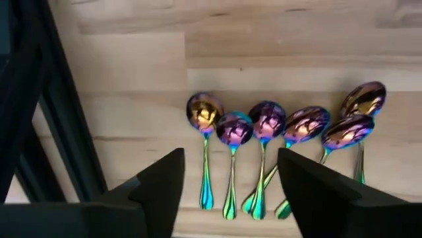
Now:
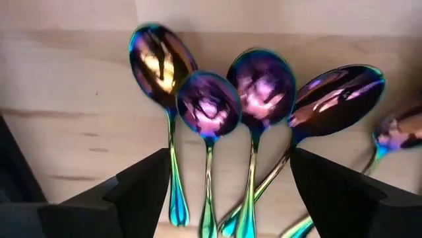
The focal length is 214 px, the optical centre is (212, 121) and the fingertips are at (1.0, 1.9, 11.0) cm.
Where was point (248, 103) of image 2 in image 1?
[262, 127]
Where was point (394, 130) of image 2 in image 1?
[329, 139]
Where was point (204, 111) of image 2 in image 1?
[236, 132]
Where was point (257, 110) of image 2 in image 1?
[267, 131]
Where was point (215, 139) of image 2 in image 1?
[237, 147]
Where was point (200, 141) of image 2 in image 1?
[225, 150]
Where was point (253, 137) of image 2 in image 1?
[263, 145]
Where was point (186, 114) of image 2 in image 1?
[222, 135]
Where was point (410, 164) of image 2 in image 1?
[344, 157]
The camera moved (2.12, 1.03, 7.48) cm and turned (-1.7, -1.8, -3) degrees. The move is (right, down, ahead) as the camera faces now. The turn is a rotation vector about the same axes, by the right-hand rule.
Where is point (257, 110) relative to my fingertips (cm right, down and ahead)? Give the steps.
Same point in image 1: (267, 131)
Lens distortion: too large to triangulate
Depth ~ 9.4 cm
Right of the camera = (x - centre x) * depth / focal length = (257 - 212) * 9.4 / 214 = 2.0 cm
Down from the camera = (y - centre y) * depth / focal length = (110 - 121) * 9.4 / 214 = -0.5 cm
From the fingertips = (right, down, depth) - fingertips = (2.0, -0.5, 9.4) - (1.0, 1.9, 11.0) = (1.0, -2.4, -1.6) cm
Between the fingers? no
